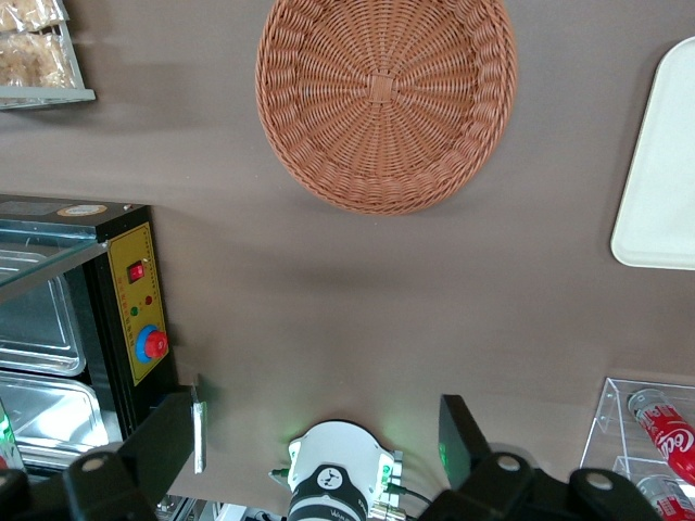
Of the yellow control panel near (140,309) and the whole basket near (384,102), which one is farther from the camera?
the yellow control panel
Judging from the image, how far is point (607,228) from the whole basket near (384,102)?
0.328 meters
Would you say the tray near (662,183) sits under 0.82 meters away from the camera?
yes
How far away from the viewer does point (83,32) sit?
0.551 meters
